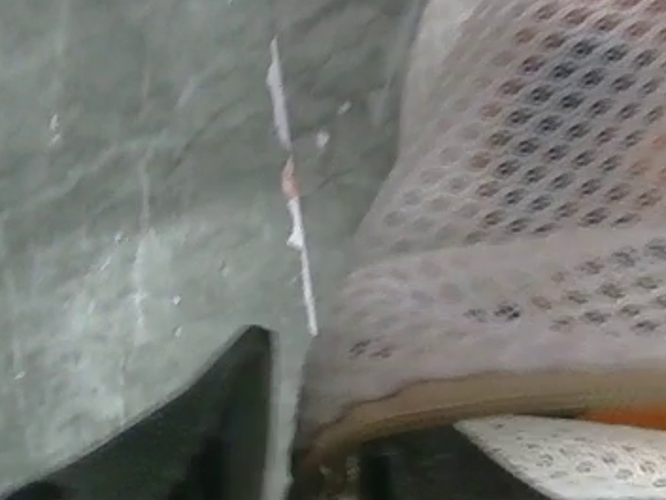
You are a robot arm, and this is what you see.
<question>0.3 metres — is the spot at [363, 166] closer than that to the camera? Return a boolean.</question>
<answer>True</answer>
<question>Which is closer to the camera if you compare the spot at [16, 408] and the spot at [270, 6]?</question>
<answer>The spot at [270, 6]</answer>
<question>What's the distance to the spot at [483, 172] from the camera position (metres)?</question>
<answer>0.127 metres</answer>
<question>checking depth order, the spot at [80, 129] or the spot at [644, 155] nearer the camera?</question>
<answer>The spot at [644, 155]</answer>
